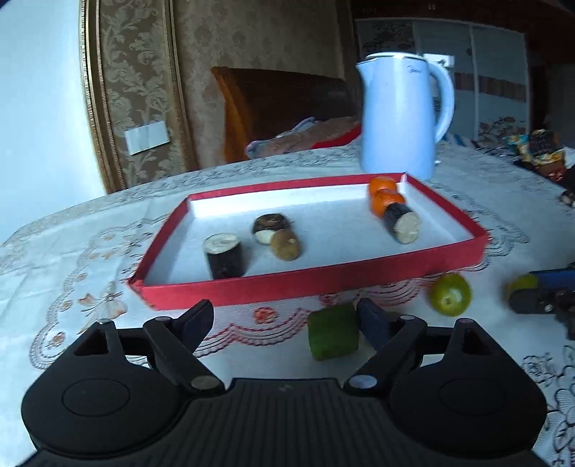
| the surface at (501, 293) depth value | 17.9 centimeters. |
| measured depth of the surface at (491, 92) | 221.9 centimeters. |
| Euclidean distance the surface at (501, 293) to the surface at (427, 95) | 36.9 centimeters. |
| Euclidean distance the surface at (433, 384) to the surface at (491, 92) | 382.4 centimeters. |
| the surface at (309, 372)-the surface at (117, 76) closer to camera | The surface at (309, 372). |
